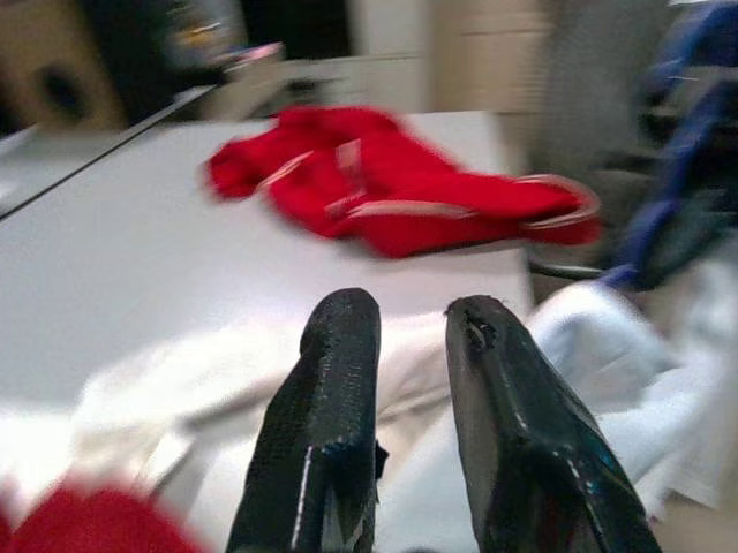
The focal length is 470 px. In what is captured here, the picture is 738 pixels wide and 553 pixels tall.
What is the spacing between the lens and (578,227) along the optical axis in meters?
0.461

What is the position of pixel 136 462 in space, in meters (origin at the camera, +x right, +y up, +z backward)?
(-0.156, -0.123, -0.306)

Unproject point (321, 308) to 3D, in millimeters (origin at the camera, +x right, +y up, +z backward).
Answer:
(-11, -6, -96)

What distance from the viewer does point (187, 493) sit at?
0.299 metres

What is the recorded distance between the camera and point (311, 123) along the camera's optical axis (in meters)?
0.719

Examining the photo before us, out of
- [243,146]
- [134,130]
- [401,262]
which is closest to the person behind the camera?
[401,262]

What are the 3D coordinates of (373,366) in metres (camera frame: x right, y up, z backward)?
(0.000, -0.014, -0.072)

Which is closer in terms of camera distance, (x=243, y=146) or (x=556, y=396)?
(x=556, y=396)

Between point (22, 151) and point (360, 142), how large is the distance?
0.709 metres

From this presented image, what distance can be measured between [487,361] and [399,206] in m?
0.404

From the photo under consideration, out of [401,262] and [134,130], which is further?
[134,130]

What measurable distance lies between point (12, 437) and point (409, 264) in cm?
35.4

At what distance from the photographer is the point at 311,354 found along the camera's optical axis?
7.2 cm

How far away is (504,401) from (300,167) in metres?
0.590

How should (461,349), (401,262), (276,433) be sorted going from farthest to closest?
(401,262) > (461,349) > (276,433)

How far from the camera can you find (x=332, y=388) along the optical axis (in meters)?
0.064

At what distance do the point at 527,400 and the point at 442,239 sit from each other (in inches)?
16.48

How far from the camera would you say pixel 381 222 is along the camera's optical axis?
47.5 cm

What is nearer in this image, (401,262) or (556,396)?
(556,396)

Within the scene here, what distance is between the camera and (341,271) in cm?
47.8

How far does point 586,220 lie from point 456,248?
0.128 meters

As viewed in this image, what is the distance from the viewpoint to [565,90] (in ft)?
2.771

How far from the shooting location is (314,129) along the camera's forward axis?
711mm
